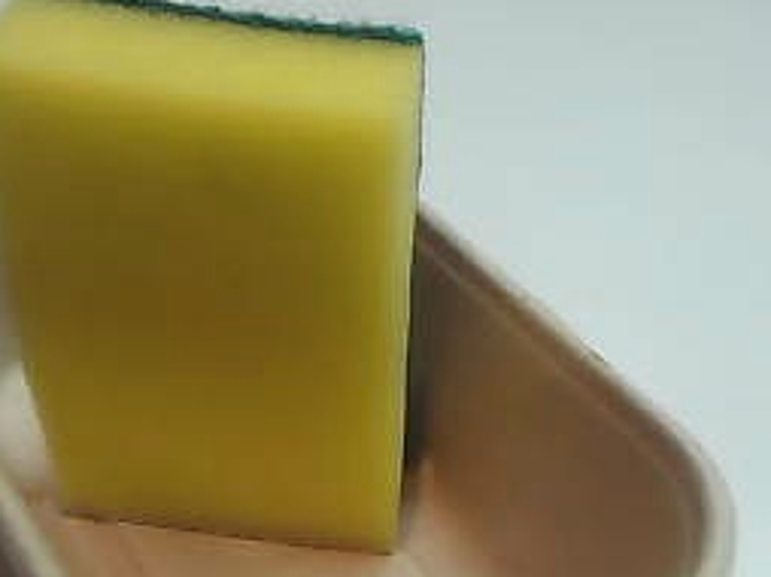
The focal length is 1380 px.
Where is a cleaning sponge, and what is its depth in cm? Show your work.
Position in the image: (198, 168)
Opposite edges: (5, 256), (409, 277)
Span in the image = √((409 - 5)² + (277 - 256)²) = 405 px
Physical span ≈ 6.8 cm
Depth = focal length · physical span / span in the image = 1380 · 6.8 / 405 = 23.2 cm
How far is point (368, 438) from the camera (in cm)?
25.6
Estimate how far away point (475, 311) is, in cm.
28.1
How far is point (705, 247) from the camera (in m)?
0.384
